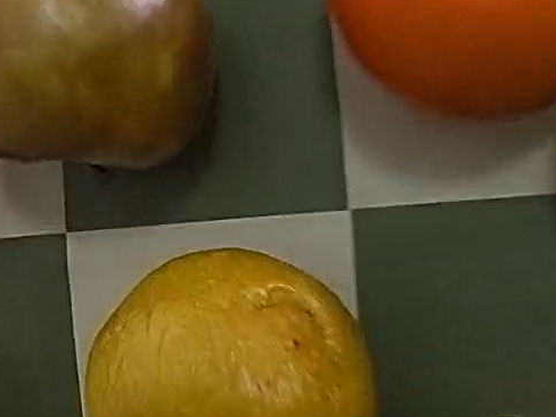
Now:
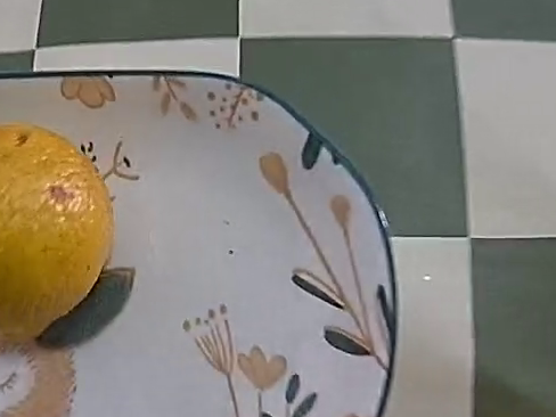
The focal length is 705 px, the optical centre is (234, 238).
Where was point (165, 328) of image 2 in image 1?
out of view
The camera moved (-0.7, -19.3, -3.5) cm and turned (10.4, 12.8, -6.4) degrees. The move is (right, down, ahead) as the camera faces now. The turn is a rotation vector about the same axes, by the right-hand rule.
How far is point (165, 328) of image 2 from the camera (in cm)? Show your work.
Same point in image 1: out of view, so can't triangulate
Depth ~ 22.9 cm
